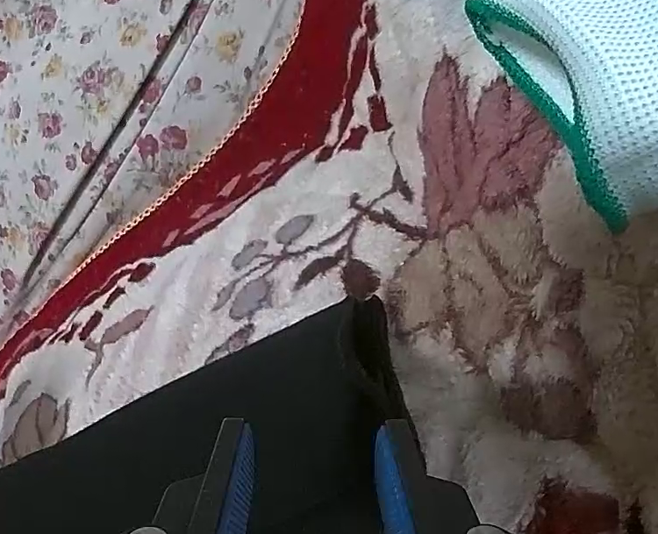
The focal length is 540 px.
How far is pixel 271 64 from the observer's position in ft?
1.48

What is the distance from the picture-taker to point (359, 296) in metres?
0.25

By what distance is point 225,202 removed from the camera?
402 mm

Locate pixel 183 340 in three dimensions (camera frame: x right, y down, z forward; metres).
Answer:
(-0.083, 0.042, 0.300)

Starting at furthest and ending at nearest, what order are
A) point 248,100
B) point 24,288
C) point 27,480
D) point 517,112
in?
point 24,288 → point 248,100 → point 27,480 → point 517,112

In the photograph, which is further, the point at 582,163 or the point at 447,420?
the point at 447,420

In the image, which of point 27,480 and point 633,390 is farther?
point 27,480

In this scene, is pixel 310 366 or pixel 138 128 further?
pixel 138 128

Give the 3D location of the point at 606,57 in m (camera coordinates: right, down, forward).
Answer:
(0.055, -0.042, 0.091)

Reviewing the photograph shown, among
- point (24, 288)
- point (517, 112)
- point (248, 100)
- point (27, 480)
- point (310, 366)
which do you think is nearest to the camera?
point (517, 112)

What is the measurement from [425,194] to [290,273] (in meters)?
0.08

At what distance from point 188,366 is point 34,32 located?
1.407 ft

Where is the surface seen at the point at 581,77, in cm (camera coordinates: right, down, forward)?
(5.0, -3.8, 9.5)

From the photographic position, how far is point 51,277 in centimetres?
52.9

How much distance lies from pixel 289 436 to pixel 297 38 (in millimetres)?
354

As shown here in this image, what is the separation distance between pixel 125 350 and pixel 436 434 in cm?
21.7

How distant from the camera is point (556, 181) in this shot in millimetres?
152

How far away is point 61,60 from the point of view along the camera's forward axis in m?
0.47

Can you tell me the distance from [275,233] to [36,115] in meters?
0.33

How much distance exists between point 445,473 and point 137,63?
0.43 m

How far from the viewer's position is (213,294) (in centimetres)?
31.6

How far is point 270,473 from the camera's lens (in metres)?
0.17

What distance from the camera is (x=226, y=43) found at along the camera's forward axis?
0.44m
